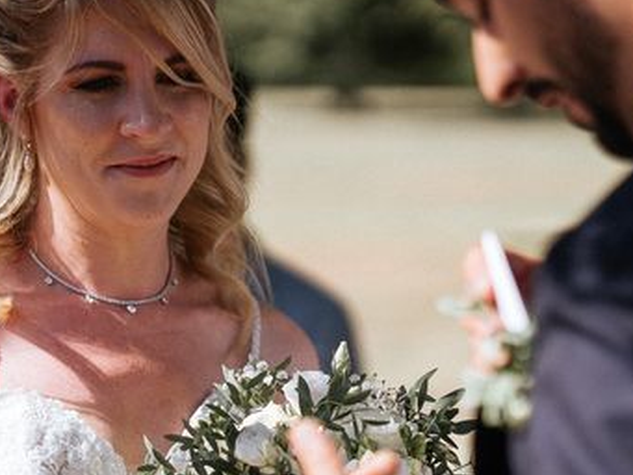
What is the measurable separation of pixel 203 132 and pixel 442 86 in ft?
136

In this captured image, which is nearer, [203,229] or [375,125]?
[203,229]

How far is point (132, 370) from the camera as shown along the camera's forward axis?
10.8ft

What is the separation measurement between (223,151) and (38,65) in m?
0.52

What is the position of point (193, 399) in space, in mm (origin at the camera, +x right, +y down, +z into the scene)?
(-231, 306, 3301)

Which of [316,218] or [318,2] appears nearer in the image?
[316,218]

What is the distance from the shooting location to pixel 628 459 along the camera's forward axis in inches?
51.6

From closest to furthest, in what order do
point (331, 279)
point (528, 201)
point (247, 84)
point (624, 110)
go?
point (624, 110), point (247, 84), point (331, 279), point (528, 201)

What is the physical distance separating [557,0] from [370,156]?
96.0ft

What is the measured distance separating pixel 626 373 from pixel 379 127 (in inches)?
1404

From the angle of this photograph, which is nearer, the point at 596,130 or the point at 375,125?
the point at 596,130

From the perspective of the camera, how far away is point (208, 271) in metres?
3.56

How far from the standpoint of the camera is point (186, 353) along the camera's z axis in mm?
3359

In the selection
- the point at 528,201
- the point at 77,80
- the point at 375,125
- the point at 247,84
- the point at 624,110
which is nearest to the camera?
the point at 624,110

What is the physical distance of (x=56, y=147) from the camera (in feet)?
10.5

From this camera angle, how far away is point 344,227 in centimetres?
2224

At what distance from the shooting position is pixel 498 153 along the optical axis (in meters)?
30.6

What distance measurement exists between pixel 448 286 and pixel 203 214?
14254 mm

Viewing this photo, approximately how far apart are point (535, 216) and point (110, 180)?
17795 mm

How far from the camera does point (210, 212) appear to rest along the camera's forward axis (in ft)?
11.7

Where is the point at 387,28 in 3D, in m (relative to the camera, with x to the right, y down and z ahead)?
(1.72, -5.09, 42.36)

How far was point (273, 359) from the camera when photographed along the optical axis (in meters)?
3.42

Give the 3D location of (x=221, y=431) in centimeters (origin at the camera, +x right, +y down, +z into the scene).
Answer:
(-15, 31, 275)
